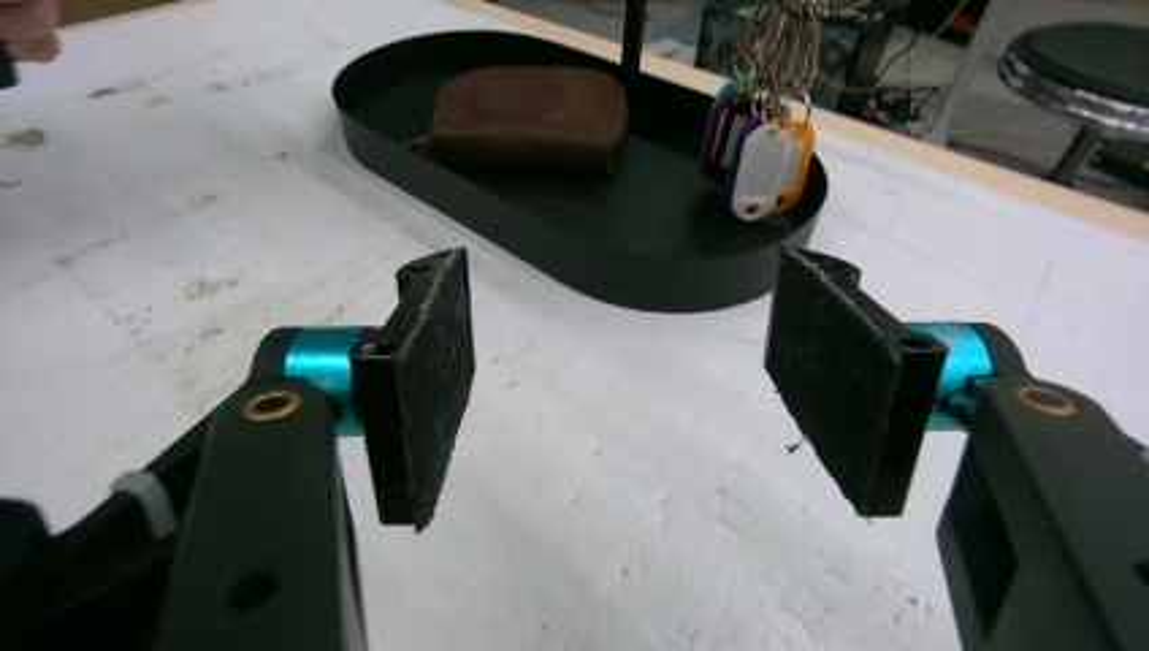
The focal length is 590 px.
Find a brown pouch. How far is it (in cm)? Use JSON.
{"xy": [529, 117], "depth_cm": 31.9}
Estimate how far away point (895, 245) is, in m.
0.29
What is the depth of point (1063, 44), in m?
0.83
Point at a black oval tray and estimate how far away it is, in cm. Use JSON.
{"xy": [635, 237], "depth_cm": 29.0}
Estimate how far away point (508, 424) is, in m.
0.21
